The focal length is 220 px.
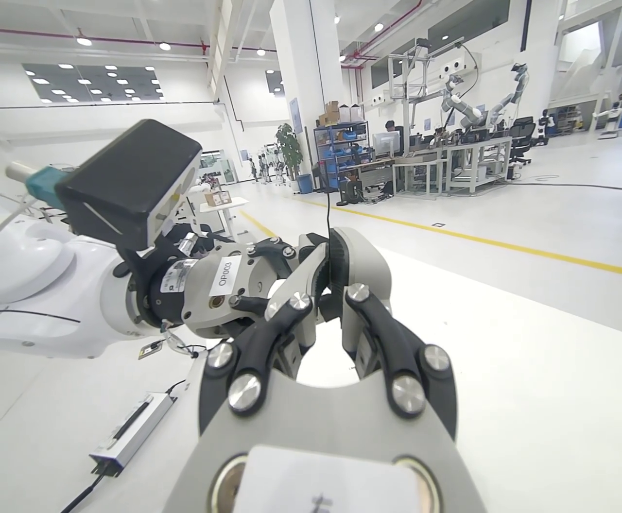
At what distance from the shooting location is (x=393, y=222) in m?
3.06

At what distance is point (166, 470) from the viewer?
2.672 ft

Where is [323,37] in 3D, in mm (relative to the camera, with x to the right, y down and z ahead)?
(-116, -4110, 4390)

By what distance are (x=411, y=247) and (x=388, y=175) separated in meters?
2.58

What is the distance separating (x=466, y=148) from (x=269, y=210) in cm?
382.1

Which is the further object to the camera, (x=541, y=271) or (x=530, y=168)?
(x=530, y=168)

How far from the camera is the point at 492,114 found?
3.51 m

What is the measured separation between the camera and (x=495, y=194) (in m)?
3.38

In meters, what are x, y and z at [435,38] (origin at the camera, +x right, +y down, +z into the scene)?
(2.750, -5.239, 5.627)

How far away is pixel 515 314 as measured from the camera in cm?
42.1

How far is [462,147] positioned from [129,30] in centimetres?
796.2

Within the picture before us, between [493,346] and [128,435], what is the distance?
4.498 ft

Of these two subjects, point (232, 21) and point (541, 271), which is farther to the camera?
point (232, 21)

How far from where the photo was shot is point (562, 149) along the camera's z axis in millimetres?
4753

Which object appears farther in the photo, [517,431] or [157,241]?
[517,431]

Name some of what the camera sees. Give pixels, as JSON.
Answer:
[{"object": "cable", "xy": [81, 497]}, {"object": "tie", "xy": [328, 223]}]

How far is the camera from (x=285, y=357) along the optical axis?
2.98 inches

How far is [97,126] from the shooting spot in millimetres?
5263
